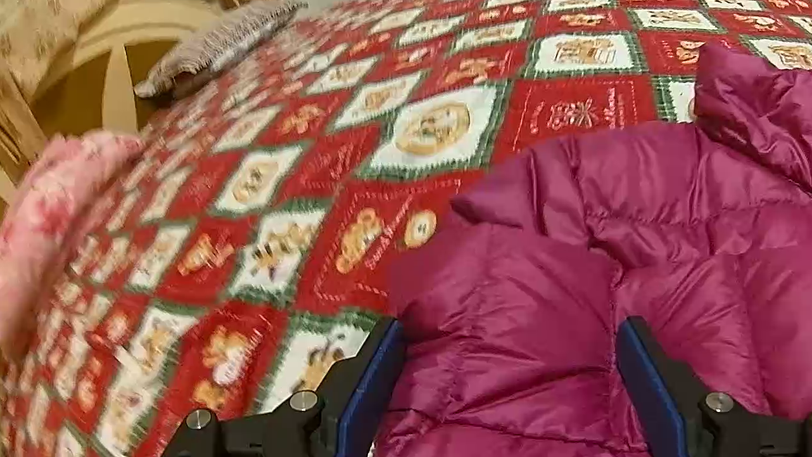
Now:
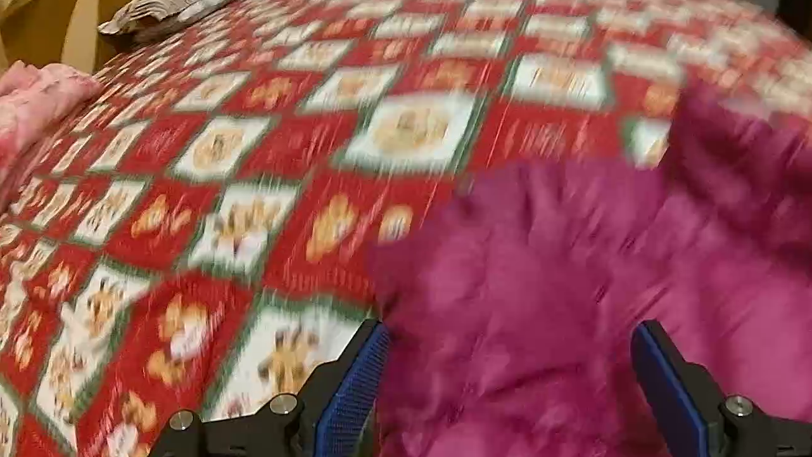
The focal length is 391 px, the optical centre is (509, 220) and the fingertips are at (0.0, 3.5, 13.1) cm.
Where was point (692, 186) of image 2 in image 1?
[730, 141]
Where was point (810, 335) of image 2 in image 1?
out of view
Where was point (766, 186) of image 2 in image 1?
[811, 130]
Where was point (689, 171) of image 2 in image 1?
[725, 126]
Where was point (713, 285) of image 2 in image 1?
[759, 249]
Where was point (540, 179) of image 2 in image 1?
[554, 162]
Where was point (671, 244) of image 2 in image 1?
[713, 206]
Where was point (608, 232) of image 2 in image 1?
[634, 207]
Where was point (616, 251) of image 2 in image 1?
[646, 226]
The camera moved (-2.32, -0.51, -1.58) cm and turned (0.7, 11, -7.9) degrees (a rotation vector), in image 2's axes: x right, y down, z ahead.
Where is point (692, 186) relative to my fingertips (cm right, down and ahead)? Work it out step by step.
Match in image 1: (730, 141)
Lens distortion: too large to triangulate
Estimated depth ≈ 19.9 cm
Right of the camera ≈ 10.2 cm
Down from the camera ≈ -1.9 cm
From the fingertips = (right, down, depth) − fingertips = (10.2, -1.9, 19.9) − (0.0, 3.5, 13.1) = (10.2, -5.4, 6.8) cm
Between the fingers? no
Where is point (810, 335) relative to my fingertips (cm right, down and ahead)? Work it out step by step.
Match in image 1: out of view, so can't triangulate
Estimated depth ≈ 13.9 cm
Right of the camera ≈ 14.4 cm
Down from the camera ≈ 5.5 cm
From the fingertips = (right, down, depth) − fingertips = (14.4, 5.5, 13.9) − (0.0, 3.5, 13.1) = (14.4, 2.0, 0.8) cm
Between the fingers? no
